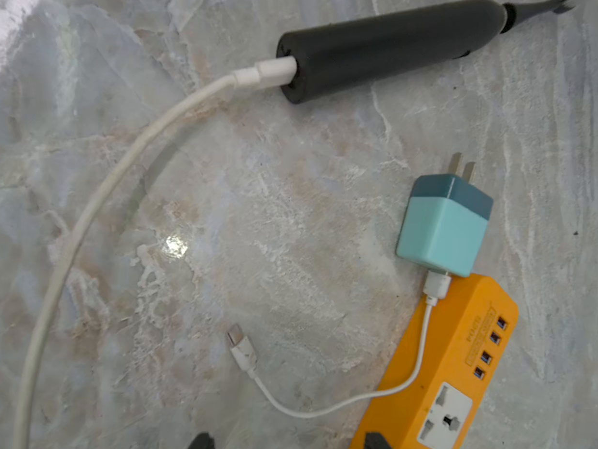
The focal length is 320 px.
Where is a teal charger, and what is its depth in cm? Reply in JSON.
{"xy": [444, 223], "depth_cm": 16.9}
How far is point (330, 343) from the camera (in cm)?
17.9
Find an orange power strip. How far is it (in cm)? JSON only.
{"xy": [441, 375], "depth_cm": 17.8}
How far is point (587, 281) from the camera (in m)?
0.30
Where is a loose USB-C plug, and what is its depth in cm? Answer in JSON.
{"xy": [242, 349], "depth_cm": 15.2}
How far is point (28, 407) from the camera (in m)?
0.12
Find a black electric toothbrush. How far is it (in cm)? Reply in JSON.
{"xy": [392, 45], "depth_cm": 14.5}
